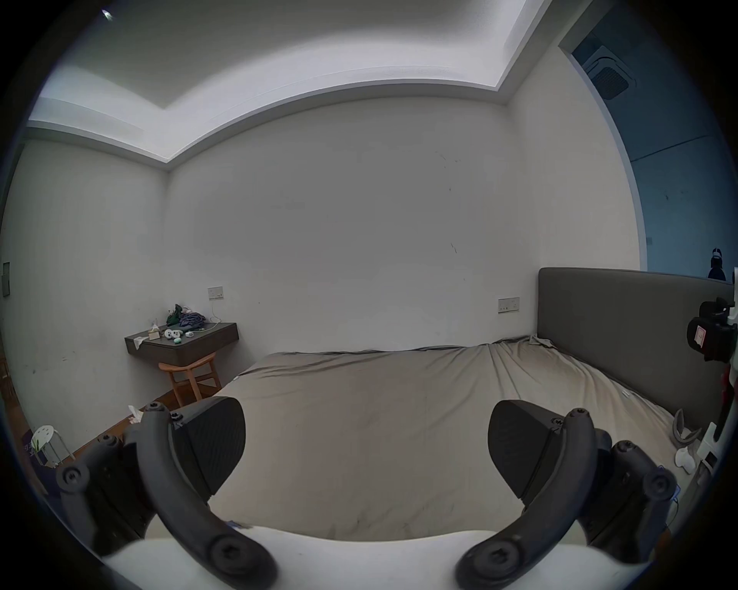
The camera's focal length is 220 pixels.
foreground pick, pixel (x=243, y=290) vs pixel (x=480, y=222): pixel (x=480, y=222)
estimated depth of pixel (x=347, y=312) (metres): 1.42
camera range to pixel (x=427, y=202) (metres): 1.28
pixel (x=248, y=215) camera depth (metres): 1.40
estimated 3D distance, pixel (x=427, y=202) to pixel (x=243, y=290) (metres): 1.44
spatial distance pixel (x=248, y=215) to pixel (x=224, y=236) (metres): 0.27
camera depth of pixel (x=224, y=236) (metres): 1.44
